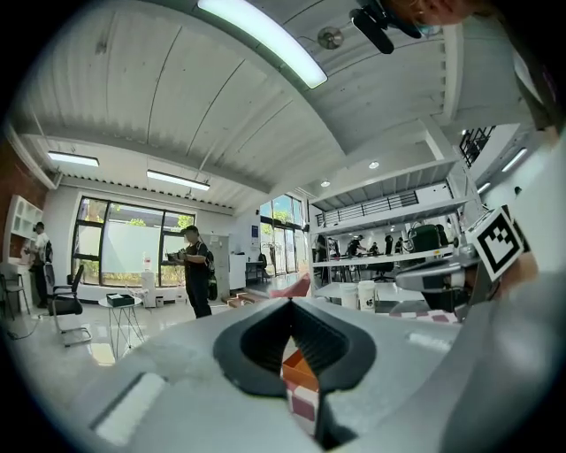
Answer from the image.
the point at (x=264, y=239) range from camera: 5357 millimeters
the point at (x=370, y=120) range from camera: 1376 millimeters
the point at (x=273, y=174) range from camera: 2638 millimeters
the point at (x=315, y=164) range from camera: 2318 millimeters
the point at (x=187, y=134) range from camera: 1361 millimeters
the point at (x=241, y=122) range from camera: 1407 millimeters
